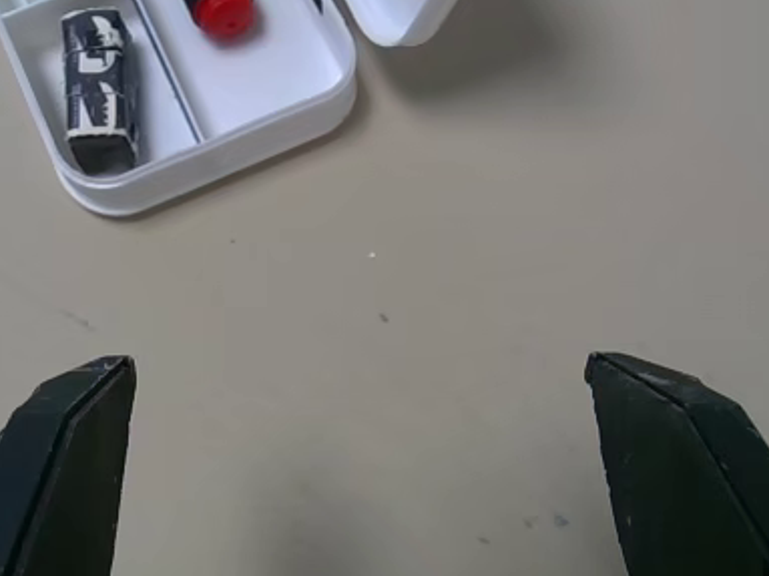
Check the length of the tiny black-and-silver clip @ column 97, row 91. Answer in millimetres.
Approx. 46 millimetres.
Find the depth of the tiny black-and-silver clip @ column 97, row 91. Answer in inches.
Approx. 8.3 inches.
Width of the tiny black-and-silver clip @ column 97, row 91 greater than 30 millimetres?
No.
